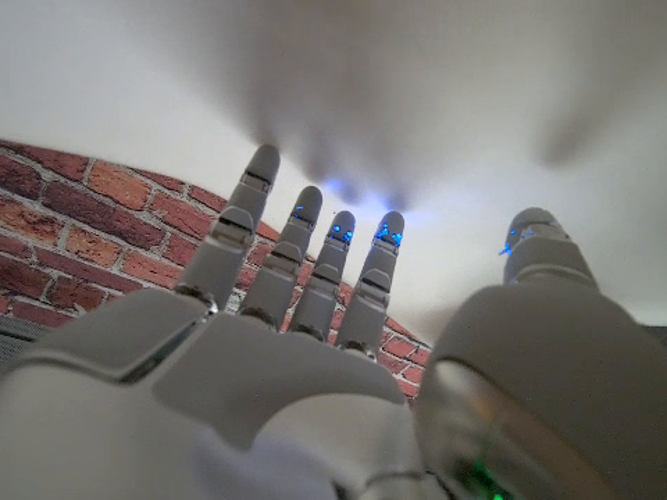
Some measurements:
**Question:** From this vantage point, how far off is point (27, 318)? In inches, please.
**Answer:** Approximately 24.0 inches

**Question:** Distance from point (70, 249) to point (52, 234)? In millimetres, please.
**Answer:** Approximately 35 millimetres

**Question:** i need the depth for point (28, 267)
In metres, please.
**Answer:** Approximately 0.581 metres

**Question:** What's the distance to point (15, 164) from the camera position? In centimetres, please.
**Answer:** Approximately 48.7 centimetres

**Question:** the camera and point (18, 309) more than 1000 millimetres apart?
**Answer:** No

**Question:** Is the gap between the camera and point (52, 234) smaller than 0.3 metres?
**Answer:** No

